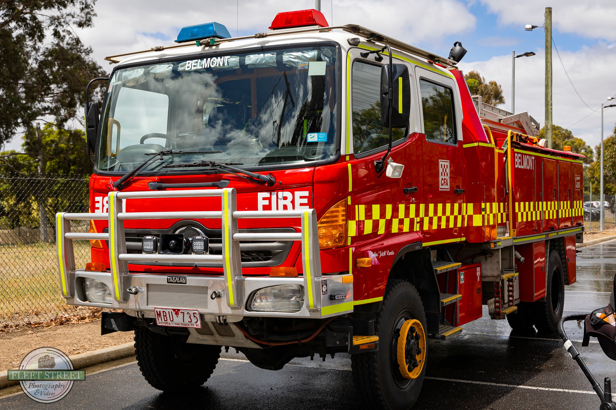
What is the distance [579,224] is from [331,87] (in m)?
6.66

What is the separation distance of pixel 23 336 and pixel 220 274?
14.5 ft

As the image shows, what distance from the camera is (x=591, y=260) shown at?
58.4 feet

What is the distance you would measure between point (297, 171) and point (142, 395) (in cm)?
281

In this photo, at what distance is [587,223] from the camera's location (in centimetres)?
3741

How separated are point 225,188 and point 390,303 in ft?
5.12

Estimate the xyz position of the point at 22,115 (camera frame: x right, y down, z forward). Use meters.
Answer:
(-11.76, -3.70, 25.66)

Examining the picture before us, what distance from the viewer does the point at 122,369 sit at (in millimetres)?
6477

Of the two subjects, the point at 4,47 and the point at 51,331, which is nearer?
the point at 51,331

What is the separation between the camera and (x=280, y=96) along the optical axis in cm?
440

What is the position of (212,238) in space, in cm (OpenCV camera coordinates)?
(-64, 22, 420)

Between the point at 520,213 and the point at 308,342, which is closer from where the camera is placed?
the point at 308,342

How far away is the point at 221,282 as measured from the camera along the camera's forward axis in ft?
13.1

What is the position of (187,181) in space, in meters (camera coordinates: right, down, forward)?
(-0.85, -0.16, 4.38)

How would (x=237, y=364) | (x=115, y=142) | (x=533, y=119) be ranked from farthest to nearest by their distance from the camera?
1. (x=533, y=119)
2. (x=237, y=364)
3. (x=115, y=142)

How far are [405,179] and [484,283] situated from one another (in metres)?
2.46

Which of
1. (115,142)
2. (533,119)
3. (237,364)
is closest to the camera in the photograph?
(115,142)

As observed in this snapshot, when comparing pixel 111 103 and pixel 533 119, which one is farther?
pixel 533 119

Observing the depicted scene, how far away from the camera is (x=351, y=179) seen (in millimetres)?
4227

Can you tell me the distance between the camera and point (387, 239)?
15.2 feet

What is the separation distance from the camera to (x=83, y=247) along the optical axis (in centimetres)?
577

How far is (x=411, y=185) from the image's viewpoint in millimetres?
4961

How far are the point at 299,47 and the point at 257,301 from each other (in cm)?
182
